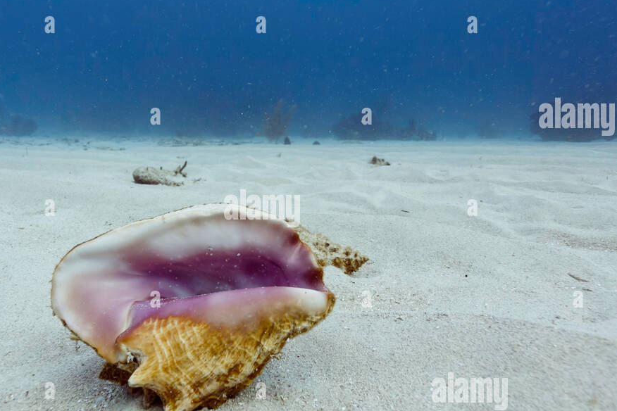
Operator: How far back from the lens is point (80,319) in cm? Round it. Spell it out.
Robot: Twenty-nine centimetres
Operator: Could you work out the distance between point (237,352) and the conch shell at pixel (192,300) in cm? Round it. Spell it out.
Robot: Five centimetres
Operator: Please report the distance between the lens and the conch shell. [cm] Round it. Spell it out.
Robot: Twenty-nine centimetres
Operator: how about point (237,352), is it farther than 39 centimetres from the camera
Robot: No
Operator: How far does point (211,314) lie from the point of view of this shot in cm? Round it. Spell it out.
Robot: Twenty-eight centimetres
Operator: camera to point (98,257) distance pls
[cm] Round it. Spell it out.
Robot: Thirty-one centimetres
